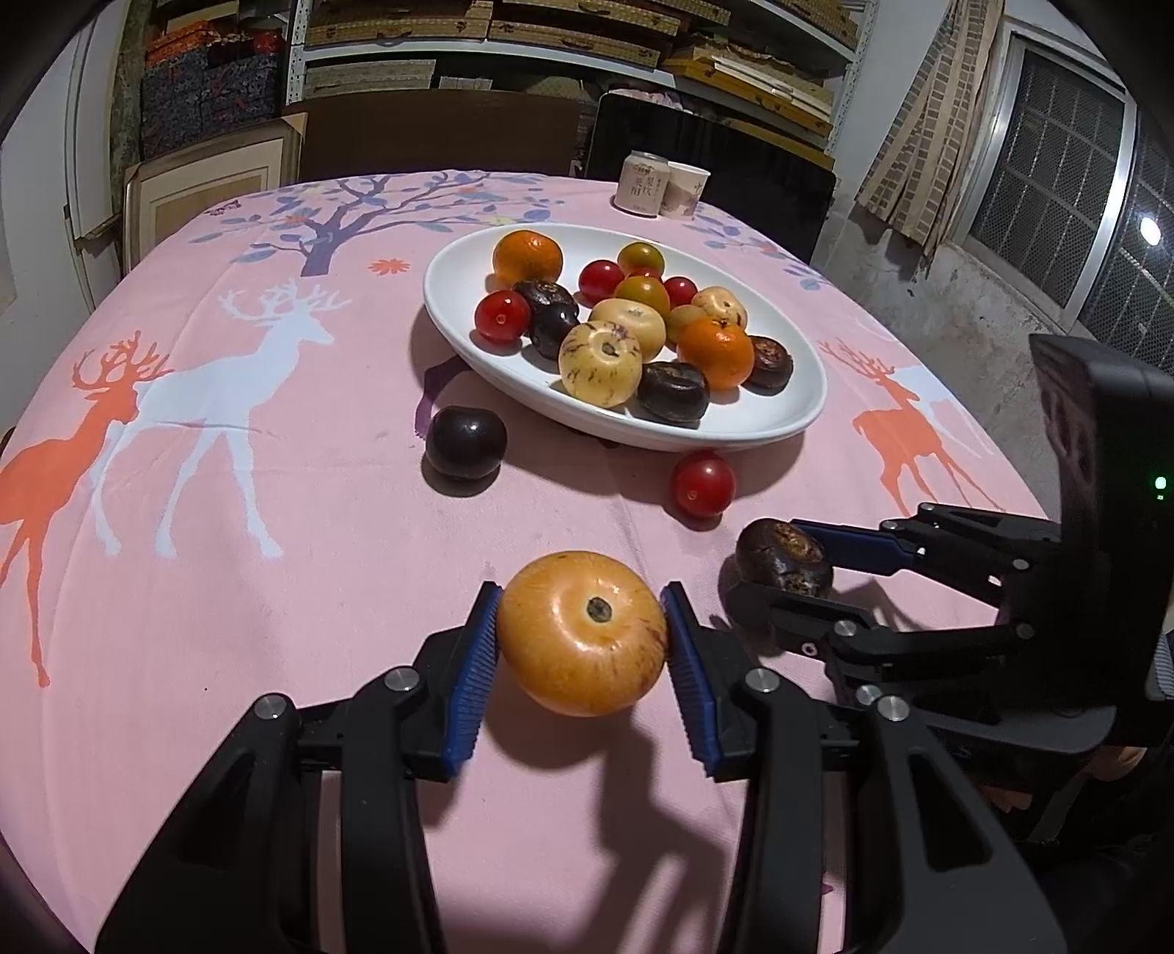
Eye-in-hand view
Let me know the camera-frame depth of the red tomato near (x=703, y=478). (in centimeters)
18.4 cm
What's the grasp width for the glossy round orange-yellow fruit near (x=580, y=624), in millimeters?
41 mm
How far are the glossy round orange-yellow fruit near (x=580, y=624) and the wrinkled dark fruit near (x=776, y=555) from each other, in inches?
3.7 in
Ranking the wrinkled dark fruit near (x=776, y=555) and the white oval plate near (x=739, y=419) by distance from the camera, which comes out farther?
the white oval plate
